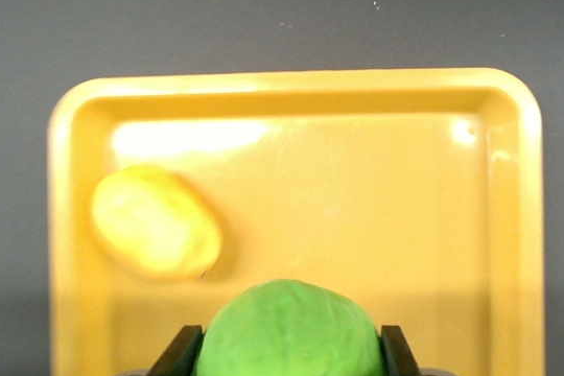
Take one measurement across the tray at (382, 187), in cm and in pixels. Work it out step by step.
Physical span ~ 33.8 cm
Opposite edges: (50, 237), (541, 232)
Apparent span = sqrt((541 - 50)**2 + (237 - 232)**2) = 491 px
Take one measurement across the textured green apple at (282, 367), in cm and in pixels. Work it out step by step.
Physical span ~ 6.4 cm
Opposite edges: (194, 367), (383, 367)
Apparent span = 383 - 194 = 189 px
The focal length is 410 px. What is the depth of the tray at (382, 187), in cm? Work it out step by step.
Distance from the camera = focal length * physical span / apparent span = 410 * 33.8 / 491 = 28.2 cm
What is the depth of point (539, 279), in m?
0.27
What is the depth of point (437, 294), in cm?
29.9
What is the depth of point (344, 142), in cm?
30.2
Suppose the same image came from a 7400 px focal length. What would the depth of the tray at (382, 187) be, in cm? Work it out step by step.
Distance from the camera = focal length * physical span / apparent span = 7400 * 33.8 / 491 = 509.4 cm
